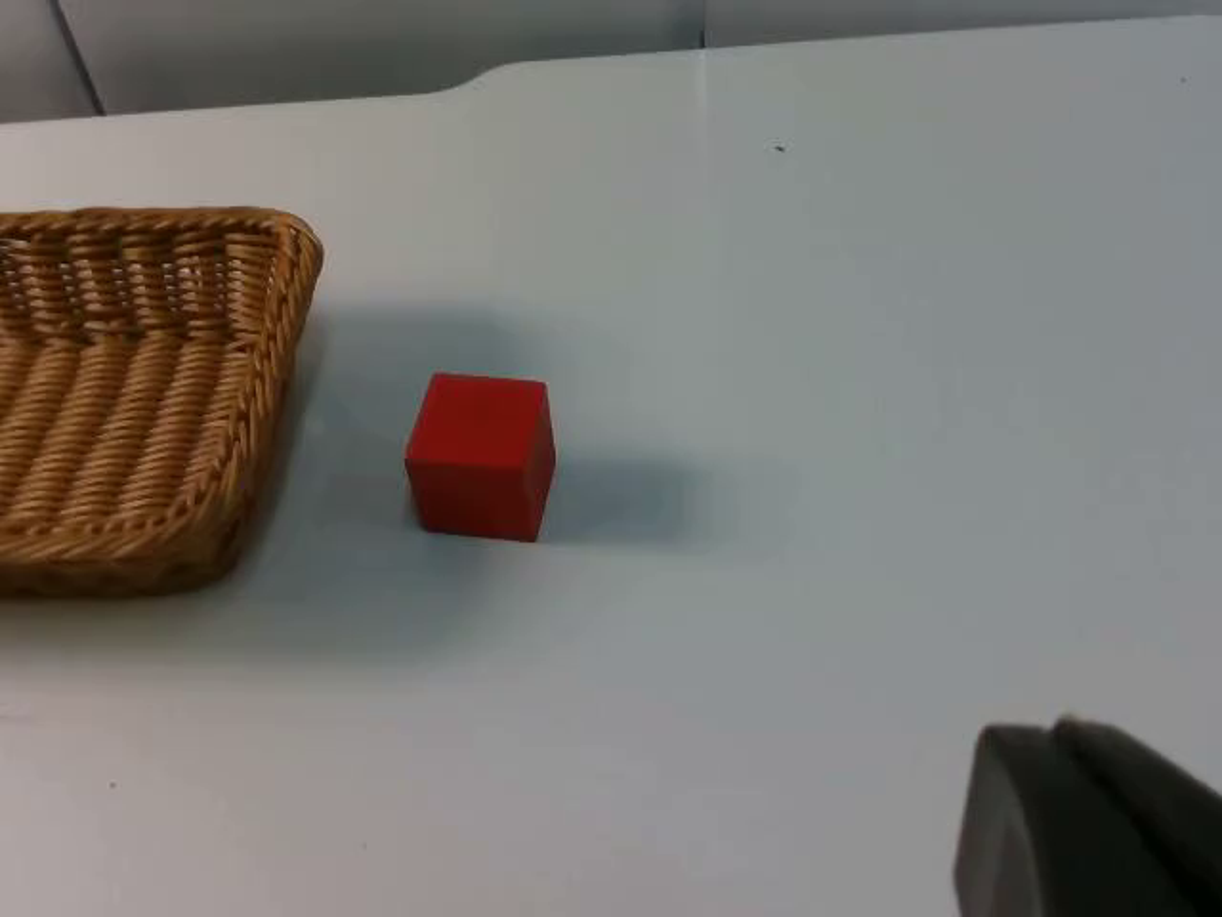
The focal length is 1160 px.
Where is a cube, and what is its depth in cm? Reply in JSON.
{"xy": [480, 457], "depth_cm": 45.2}
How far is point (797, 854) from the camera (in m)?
0.39
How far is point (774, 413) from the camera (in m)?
0.53
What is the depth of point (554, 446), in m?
0.50
